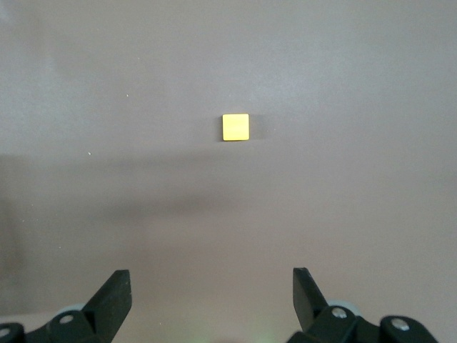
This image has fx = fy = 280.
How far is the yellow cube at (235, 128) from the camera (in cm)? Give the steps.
Actual size ≈ 5.1 cm
Edges: (235, 113), (235, 140)
Size in the image = 140 - 113 = 27 px
Distance = focal length · actual size / size in the image = 280 · 5.1 / 27 = 52.9 cm
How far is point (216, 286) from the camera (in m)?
0.65
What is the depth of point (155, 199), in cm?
61.5
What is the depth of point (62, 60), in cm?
55.9
